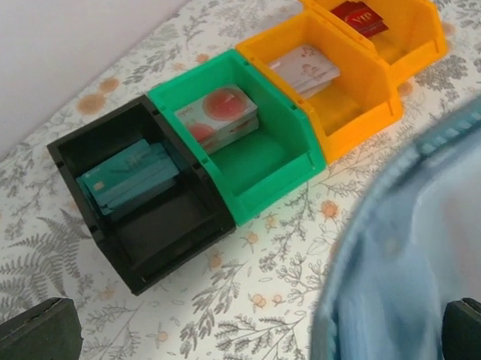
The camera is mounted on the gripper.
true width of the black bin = 0.119 meters.
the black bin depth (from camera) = 0.432 meters.
